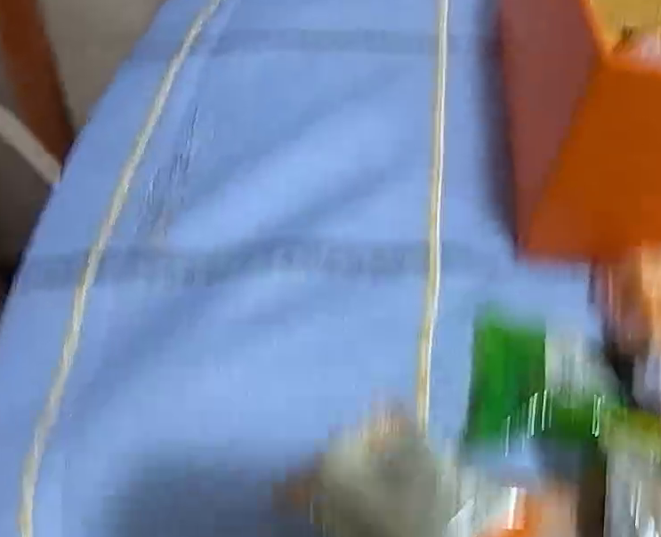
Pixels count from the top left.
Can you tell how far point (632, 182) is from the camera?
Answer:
Around 16.3 centimeters.
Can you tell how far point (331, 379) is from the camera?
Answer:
Around 20.4 centimeters.
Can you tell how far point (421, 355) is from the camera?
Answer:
Around 20.7 centimeters.
